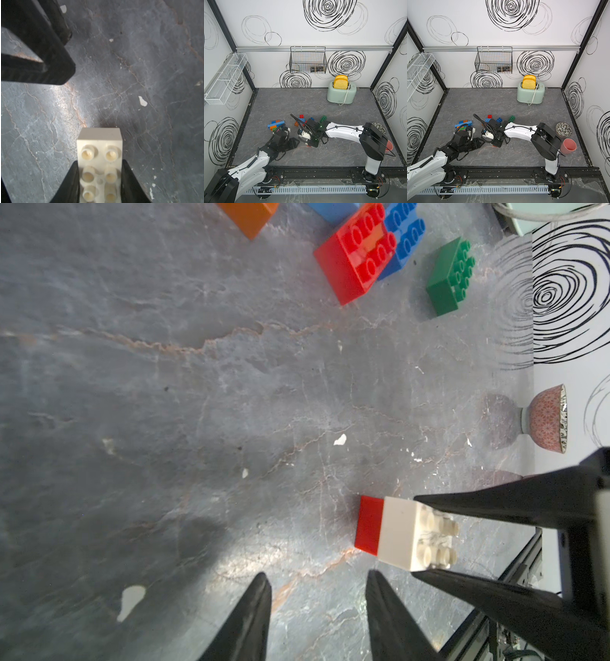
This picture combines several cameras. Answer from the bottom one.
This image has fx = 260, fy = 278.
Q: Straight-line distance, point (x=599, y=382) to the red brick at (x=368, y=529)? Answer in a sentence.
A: The distance of point (x=599, y=382) from the red brick at (x=368, y=529) is about 70.5 centimeters.
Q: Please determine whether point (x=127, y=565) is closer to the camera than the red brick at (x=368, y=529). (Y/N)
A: Y
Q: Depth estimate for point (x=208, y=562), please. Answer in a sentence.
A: Point (x=208, y=562) is at a depth of 10.6 centimeters.
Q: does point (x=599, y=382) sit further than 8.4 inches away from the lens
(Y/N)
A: Y
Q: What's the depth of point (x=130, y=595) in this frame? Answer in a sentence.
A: The z-distance from the camera to point (x=130, y=595) is 8.9 centimeters.
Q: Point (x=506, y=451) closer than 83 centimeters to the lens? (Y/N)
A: Y
